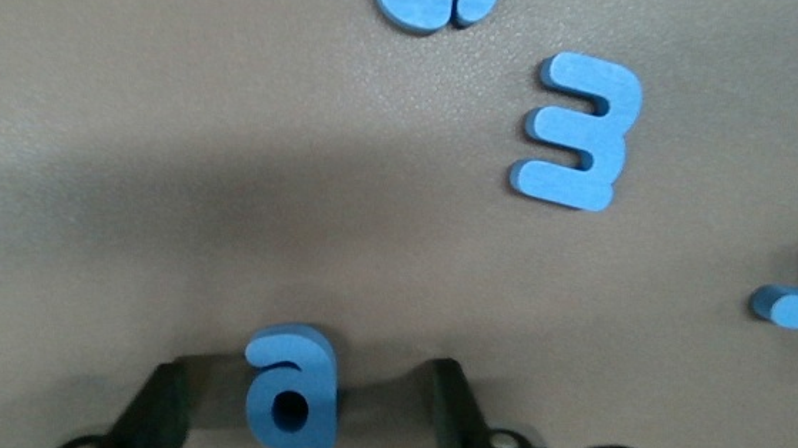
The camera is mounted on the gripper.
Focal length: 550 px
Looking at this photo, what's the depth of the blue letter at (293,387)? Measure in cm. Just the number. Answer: 14.1
